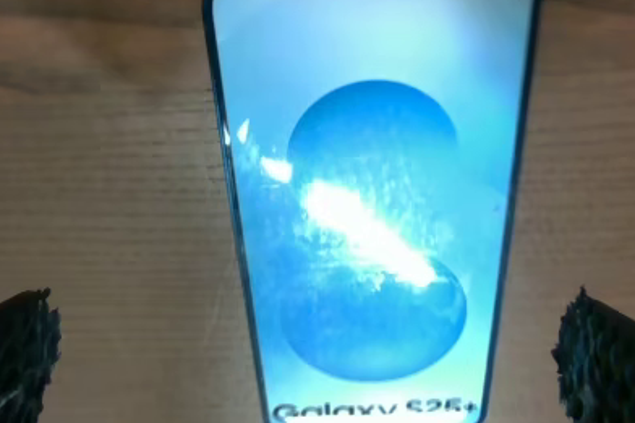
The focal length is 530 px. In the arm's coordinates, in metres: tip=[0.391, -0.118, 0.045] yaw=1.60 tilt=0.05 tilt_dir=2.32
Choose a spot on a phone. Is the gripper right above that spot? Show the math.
Phone: pixel (370, 51)
Spot straight below the gripper: (301, 192)
Gap right in the image ≈ 0.016 m
Gap up in the image ≈ 0.039 m
Image right, in the arm's axes = (cos(yaw), sin(yaw)) = (cos(1.60), sin(1.60)) = (-0.029, 1.000)
Image up, in the arm's axes = (-sin(yaw), cos(yaw)) = (-1.000, -0.029)
Move = gap right × image right + gap up × image up = 0.016 × (-0.029, 1.000) + 0.039 × (-1.000, -0.029) = (-0.039, 0.015) m
New position = tip + move = (0.391, -0.118) + (-0.039, 0.015) = (0.352, -0.103) m
Distance to move = √((-0.039)² + 0.015²) = 0.042 m
Lined up (within 0.02 m)? 0.042 ≥ 0.02, so no
